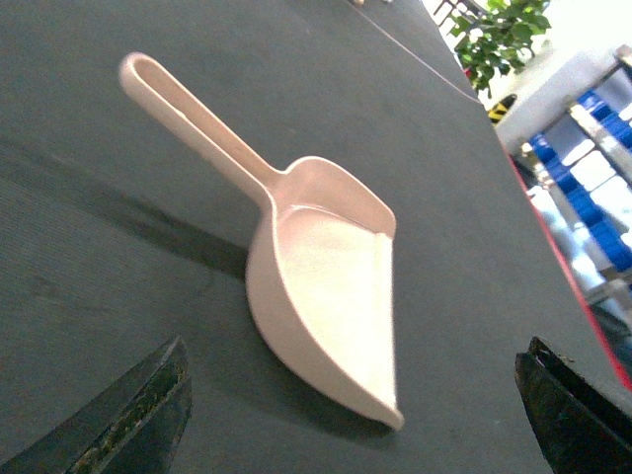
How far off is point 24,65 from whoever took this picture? 31.7 centimetres.
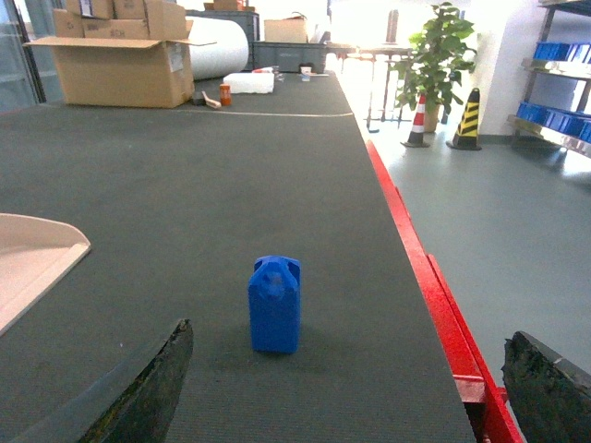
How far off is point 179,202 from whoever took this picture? 70.3 centimetres.
